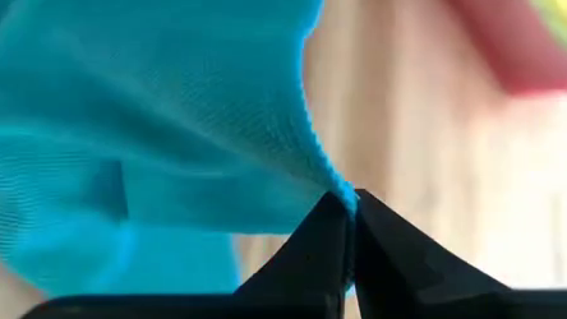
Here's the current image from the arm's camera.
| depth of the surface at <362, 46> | 30.2 cm |
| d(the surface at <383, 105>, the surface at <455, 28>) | 11.7 cm |
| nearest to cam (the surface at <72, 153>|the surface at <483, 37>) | The surface at <72, 153> |
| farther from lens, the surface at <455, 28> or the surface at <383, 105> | The surface at <455, 28> |
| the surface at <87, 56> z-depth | 18.3 cm |
